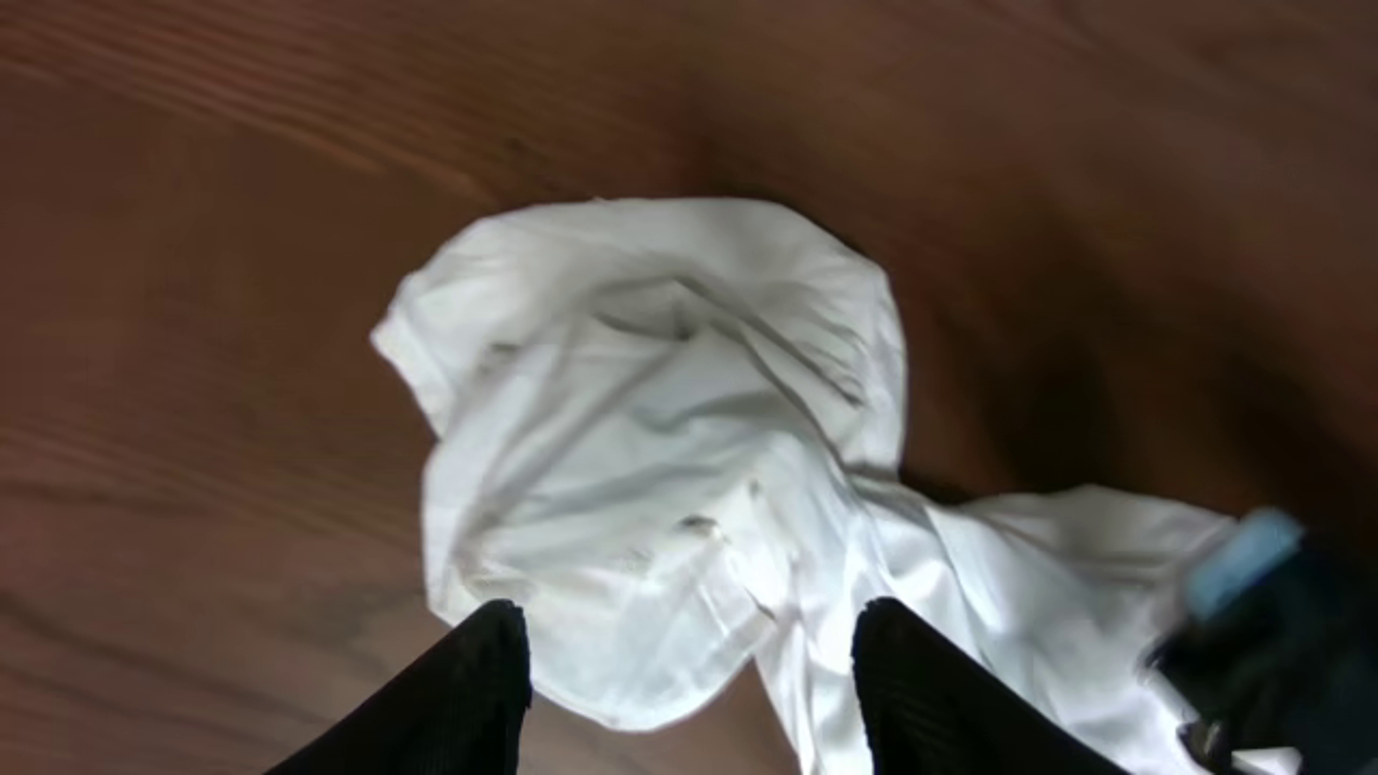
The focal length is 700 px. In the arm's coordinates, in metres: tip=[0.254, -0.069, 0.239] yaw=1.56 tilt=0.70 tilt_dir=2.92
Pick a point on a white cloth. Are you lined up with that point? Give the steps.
White cloth: at (653, 526)
Spot straight below the gripper: (612, 579)
Error right in the image ≈ 0.014 m
Error up in the image ≈ 0.019 m
Image right, in the arm's axes = (cos(yaw), sin(yaw)) = (cos(1.56), sin(1.56)) = (0.011, 1.000)
Image up, in the arm's axes = (-sin(yaw), cos(yaw)) = (-1.000, 0.011)
Move = error right × image right + error up × image up = 0.014 × (0.011, 1.000) + 0.019 × (-1.000, 0.011) = (-0.019, 0.014) m
Target = tip + move = (0.254, -0.069) + (-0.019, 0.014) = (0.235, -0.055) m
Distance to move = √((-0.019)² + 0.014²) = 0.024 m
Lined up (within 0.02 m)? 0.024 ≥ 0.02, so no
